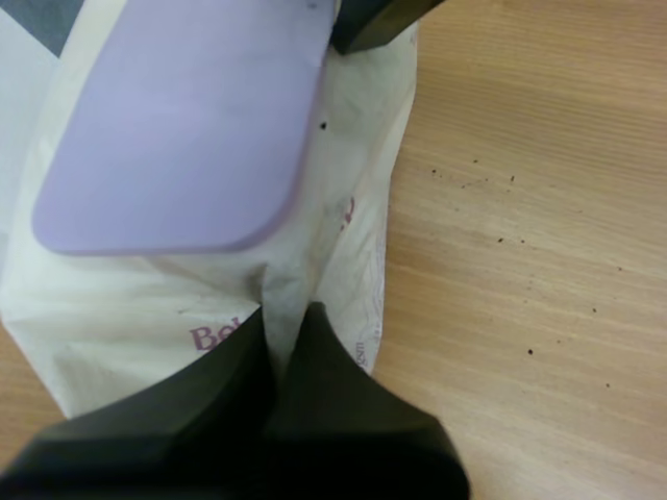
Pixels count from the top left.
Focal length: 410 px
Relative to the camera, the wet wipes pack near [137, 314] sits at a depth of 4.5 inches.
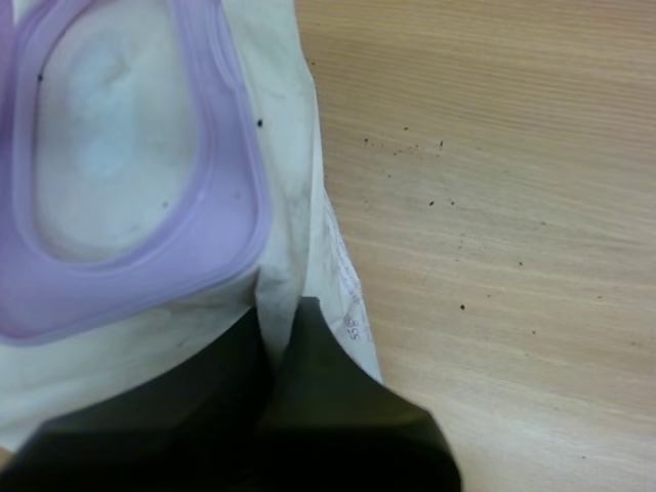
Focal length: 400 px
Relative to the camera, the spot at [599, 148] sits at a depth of 7.0 inches.
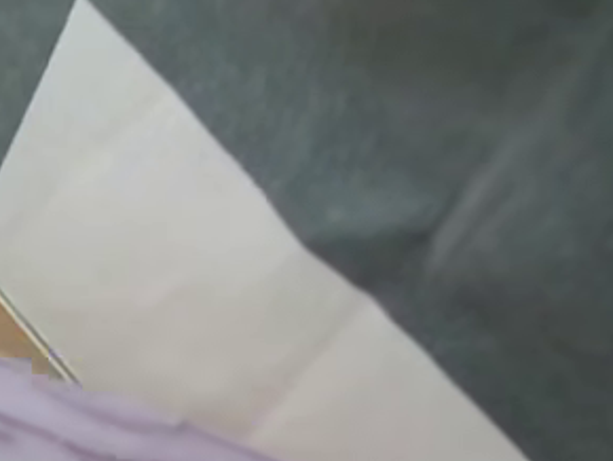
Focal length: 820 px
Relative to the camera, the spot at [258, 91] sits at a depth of 5.2 inches.
